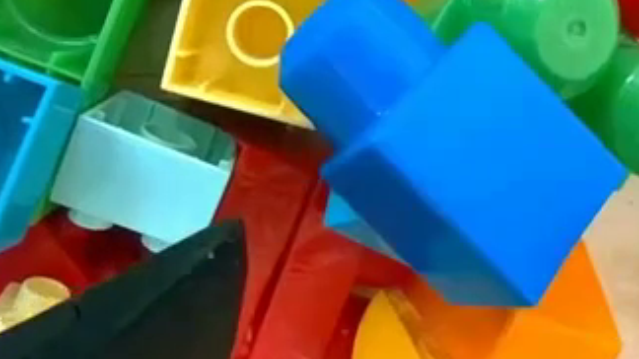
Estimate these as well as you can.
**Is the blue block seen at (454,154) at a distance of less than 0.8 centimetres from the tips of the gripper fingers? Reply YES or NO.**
NO

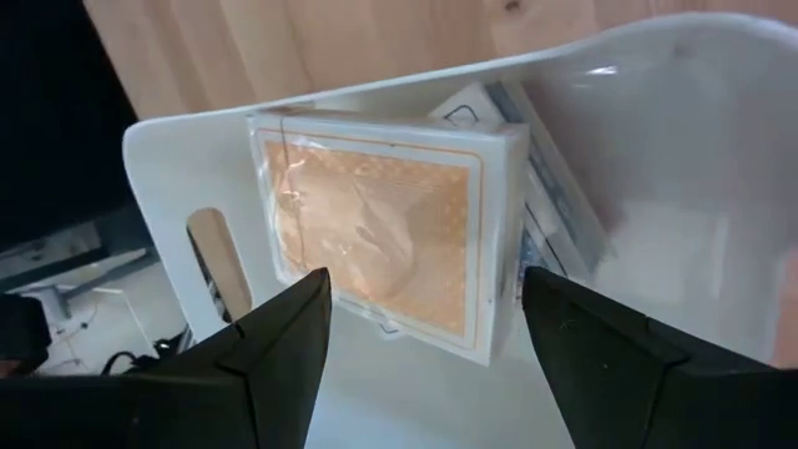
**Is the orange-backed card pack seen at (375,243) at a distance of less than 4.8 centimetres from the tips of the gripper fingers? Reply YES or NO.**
YES

